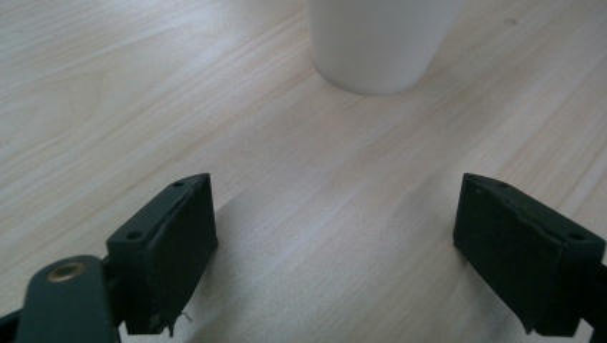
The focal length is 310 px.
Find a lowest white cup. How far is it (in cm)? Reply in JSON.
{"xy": [378, 37], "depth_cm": 11.1}
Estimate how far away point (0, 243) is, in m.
0.106
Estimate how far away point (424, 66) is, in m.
0.131
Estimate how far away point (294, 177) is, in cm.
11.7
